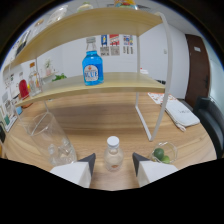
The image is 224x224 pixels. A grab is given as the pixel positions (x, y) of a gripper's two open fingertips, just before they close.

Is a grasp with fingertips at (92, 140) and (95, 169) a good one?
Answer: No

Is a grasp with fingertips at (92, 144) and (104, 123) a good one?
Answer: No

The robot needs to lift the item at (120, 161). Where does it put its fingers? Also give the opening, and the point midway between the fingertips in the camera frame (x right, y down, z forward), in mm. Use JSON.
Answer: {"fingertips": [[95, 152], [130, 146]], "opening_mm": 61, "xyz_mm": [2, 65, 143]}

